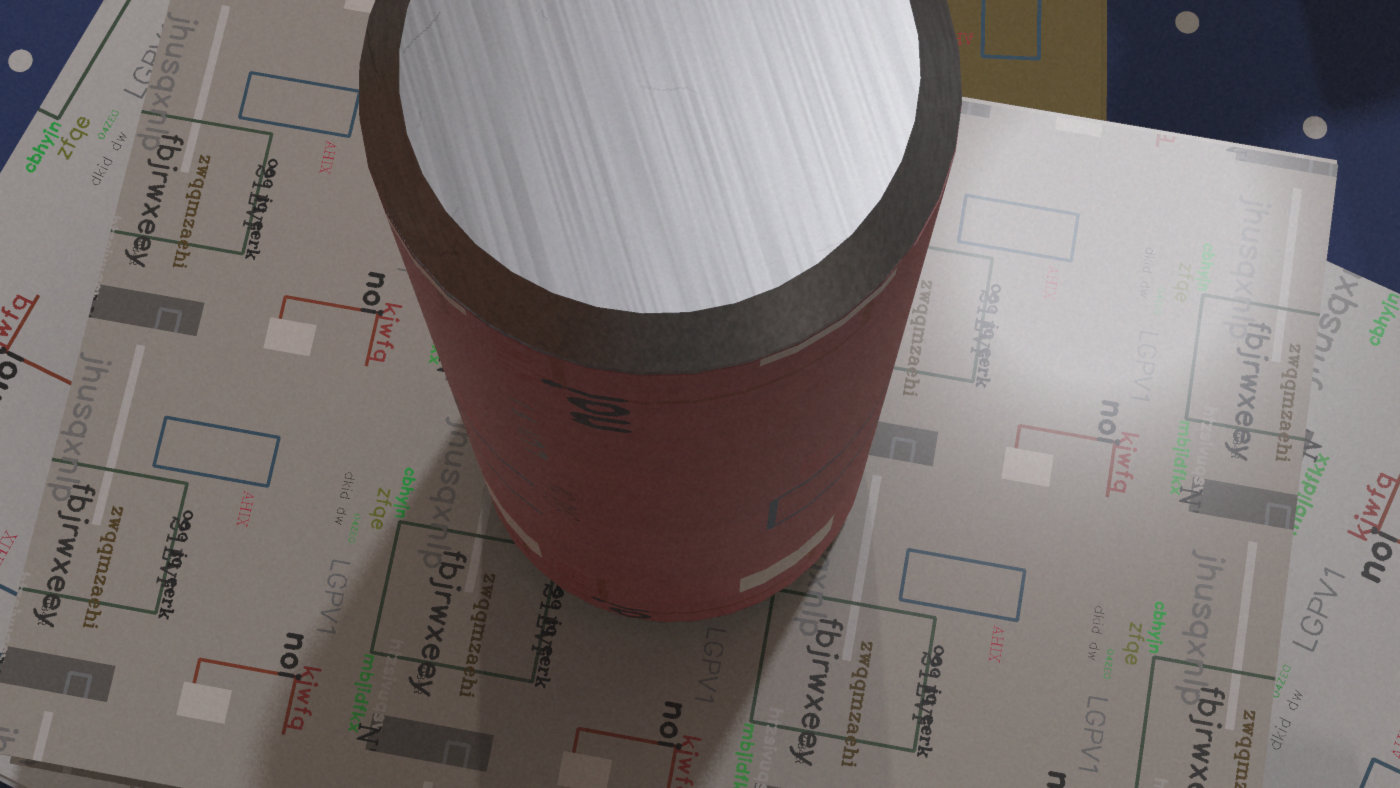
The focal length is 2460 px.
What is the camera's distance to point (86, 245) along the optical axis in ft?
1.32

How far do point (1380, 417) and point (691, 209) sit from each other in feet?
0.71

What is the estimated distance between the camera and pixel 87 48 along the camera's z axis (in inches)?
16.16

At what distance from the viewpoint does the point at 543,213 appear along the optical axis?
208 mm

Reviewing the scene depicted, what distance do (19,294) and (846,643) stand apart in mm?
154

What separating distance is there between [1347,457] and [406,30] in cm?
22.5

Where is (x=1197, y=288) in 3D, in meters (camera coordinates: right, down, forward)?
(0.070, -0.015, 0.347)

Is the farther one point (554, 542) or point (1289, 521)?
point (1289, 521)

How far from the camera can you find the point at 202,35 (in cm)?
35.7

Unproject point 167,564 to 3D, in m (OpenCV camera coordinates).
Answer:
(-0.073, 0.023, 0.337)

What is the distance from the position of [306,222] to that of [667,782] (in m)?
0.09

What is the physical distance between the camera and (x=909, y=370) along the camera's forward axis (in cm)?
34.4

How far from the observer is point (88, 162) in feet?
1.33

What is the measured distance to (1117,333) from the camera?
34.5cm

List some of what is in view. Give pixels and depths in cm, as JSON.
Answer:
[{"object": "can", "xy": [664, 265], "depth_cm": 20.7}]

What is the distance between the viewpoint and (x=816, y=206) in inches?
8.21

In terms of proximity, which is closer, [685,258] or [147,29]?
[685,258]

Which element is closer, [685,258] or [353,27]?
[685,258]
